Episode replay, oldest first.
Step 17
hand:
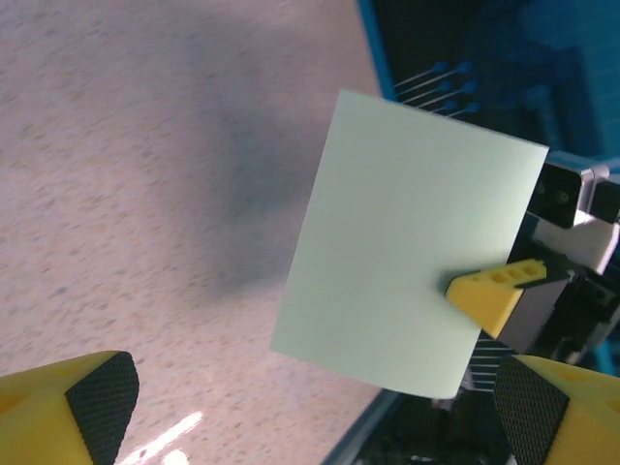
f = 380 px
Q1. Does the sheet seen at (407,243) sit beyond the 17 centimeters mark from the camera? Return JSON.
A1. {"value": true}

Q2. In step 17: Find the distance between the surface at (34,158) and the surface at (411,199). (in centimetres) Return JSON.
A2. {"value_cm": 24.4}

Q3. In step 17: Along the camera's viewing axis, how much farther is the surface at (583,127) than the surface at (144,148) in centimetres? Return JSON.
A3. {"value_cm": 29.4}

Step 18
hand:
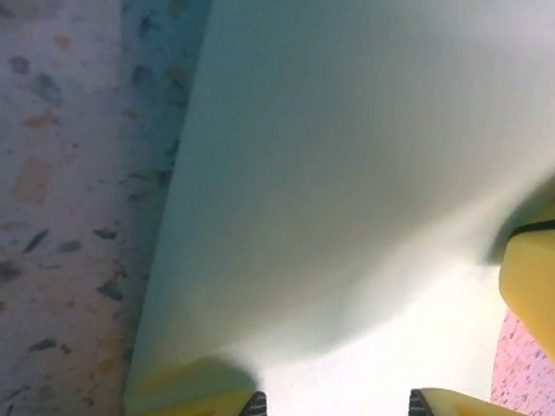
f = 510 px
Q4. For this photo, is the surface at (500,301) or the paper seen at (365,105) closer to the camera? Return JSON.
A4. {"value": "paper seen at (365,105)"}

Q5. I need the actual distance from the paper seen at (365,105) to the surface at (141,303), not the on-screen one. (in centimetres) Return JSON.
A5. {"value_cm": 4.2}

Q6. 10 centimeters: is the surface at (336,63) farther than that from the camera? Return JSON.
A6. {"value": false}

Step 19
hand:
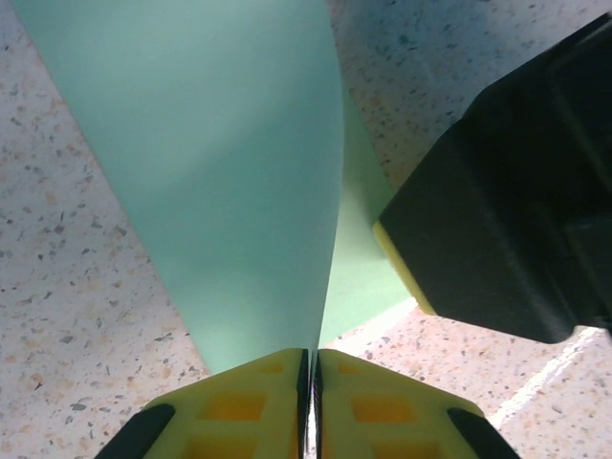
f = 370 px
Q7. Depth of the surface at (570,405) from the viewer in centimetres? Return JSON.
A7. {"value_cm": 17.8}

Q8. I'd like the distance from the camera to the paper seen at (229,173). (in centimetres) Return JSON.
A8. {"value_cm": 14.1}

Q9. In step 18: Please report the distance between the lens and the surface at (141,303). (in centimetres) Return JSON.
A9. {"value_cm": 7.1}

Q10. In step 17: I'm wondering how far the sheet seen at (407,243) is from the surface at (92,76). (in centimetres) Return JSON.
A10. {"value_cm": 26.2}

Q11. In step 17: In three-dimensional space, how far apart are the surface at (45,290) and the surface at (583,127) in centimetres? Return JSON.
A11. {"value_cm": 73.7}

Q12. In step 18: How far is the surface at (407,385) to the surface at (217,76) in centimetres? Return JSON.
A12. {"value_cm": 8.8}

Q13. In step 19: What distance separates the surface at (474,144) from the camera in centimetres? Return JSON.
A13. {"value_cm": 8.3}

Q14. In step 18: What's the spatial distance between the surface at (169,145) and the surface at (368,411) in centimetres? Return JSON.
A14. {"value_cm": 8.0}

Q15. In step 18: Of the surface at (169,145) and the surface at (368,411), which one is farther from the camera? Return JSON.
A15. {"value": "surface at (368,411)"}

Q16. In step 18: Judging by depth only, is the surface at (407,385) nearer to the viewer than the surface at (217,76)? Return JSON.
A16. {"value": false}

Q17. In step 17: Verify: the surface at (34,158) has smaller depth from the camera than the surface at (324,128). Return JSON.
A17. {"value": true}

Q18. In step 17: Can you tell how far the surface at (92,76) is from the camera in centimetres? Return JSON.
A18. {"value_cm": 28.2}

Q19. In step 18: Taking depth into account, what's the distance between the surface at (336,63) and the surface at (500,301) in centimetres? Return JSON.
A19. {"value_cm": 8.4}

